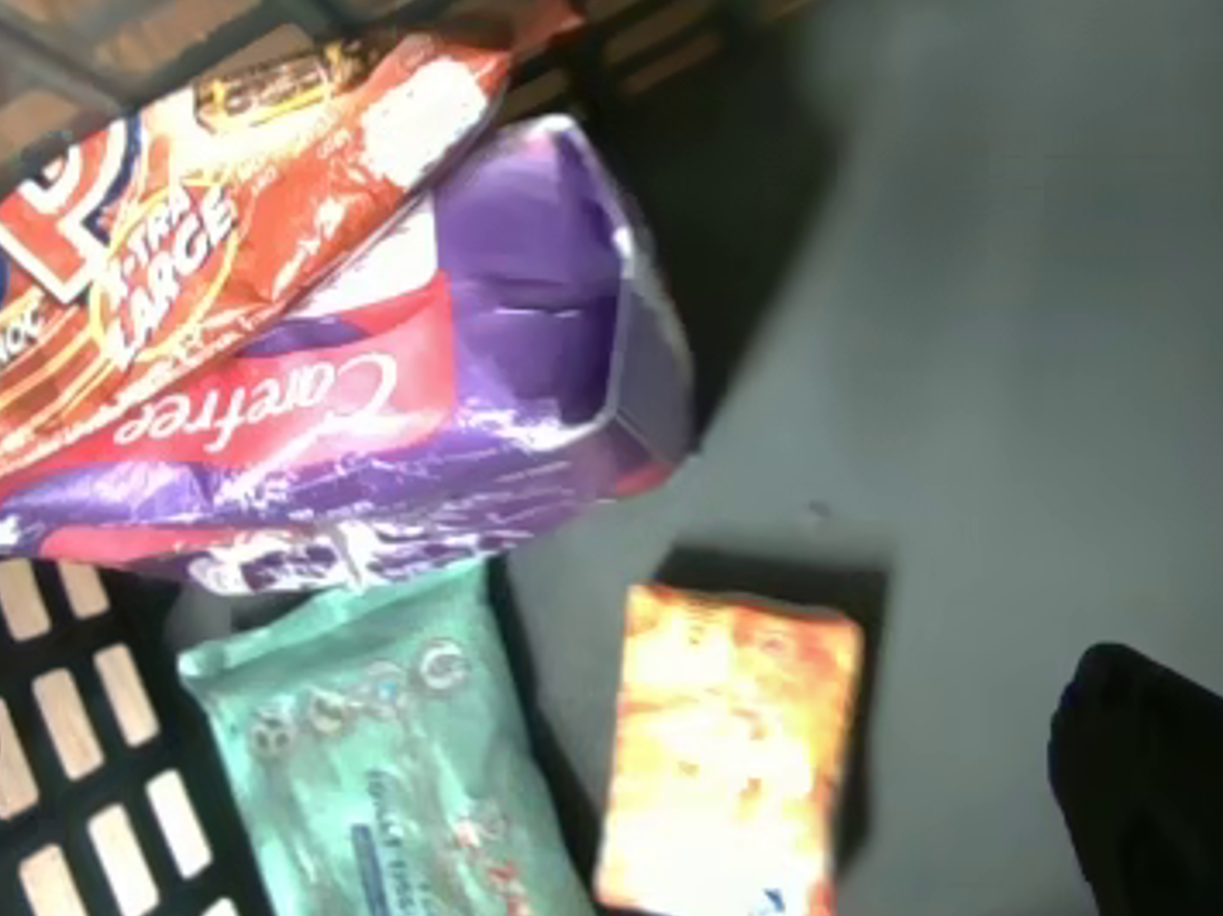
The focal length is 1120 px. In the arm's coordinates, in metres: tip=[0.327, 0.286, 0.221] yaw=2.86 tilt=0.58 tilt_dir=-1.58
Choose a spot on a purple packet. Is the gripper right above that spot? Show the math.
Purple packet: pixel (456, 401)
Spot straight below the gripper: (644, 518)
Error right in the picture ~ -0.024 m
Error up in the picture ~ 0.028 m
Picture right, in the arm's axes = (cos(yaw), sin(yaw)) = (cos(2.86), sin(2.86)) = (-0.961, 0.278)
Picture up, in the arm's axes = (-sin(yaw), cos(yaw)) = (-0.278, -0.961)
Move = error right * picture right + error up * picture up = -0.024 * (-0.961, 0.278) + 0.028 * (-0.278, -0.961) = (0.015, -0.034) m
Target = tip + move = (0.327, 0.286) + (0.015, -0.034) = (0.342, 0.252) m
Distance to move = sqrt(0.015**2 + (-0.034)**2) = 0.037 m
Lined up (within 0.02 m)? 0.037 >= 0.02, so no
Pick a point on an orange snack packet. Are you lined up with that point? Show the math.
Orange snack packet: pixel (738, 666)
Spot straight below the gripper: (644, 518)
Error right in the picture ~ 0.024 m
Error up in the picture ~ -0.032 m
Picture right, in the arm's axes = (cos(yaw), sin(yaw)) = (cos(2.86), sin(2.86)) = (-0.961, 0.278)
Picture up, in the arm's axes = (-sin(yaw), cos(yaw)) = (-0.278, -0.961)
Move = error right * picture right + error up * picture up = 0.024 * (-0.961, 0.278) + (-0.032) * (-0.278, -0.961) = (-0.014, 0.037) m
Target = tip + move = (0.327, 0.286) + (-0.014, 0.037) = (0.313, 0.323) m
Distance to move = sqrt((-0.014)**2 + 0.037**2) = 0.040 m
Lined up (within 0.02 m)? 0.040 >= 0.02, so no
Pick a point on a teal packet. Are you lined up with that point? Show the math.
Teal packet: pixel (356, 693)
Spot straight below the gripper: (644, 518)
Error right in the picture ~ -0.071 m
Error up in the picture ~ -0.045 m
Picture right, in the arm's axes = (cos(yaw), sin(yaw)) = (cos(2.86), sin(2.86)) = (-0.961, 0.278)
Picture up, in the arm's axes = (-sin(yaw), cos(yaw)) = (-0.278, -0.961)
Move = error right * picture right + error up * picture up = -0.071 * (-0.961, 0.278) + (-0.045) * (-0.278, -0.961) = (0.081, 0.024) m
Target = tip + move = (0.327, 0.286) + (0.081, 0.024) = (0.408, 0.310) m
Distance to move = sqrt(0.081**2 + 0.024**2) = 0.084 m
Lined up (within 0.02 m)? 0.084 >= 0.02, so no
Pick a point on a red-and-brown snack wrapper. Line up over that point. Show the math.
Red-and-brown snack wrapper: pixel (149, 253)
Spot straight below the gripper: (644, 518)
Error right in the picture ~ -0.074 m
Error up in the picture ~ 0.052 m
Picture right, in the arm's axes = (cos(yaw), sin(yaw)) = (cos(2.86), sin(2.86)) = (-0.961, 0.278)
Picture up, in the arm's axes = (-sin(yaw), cos(yaw)) = (-0.278, -0.961)
Move = error right * picture right + error up * picture up = -0.074 * (-0.961, 0.278) + 0.052 * (-0.278, -0.961) = (0.057, -0.071) m
Target = tip + move = (0.327, 0.286) + (0.057, -0.071) = (0.384, 0.215) m
Distance to move = sqrt(0.057**2 + (-0.071)**2) = 0.091 m
Lined up to begin with (within 0.02 m)? 0.091 >= 0.02, so no
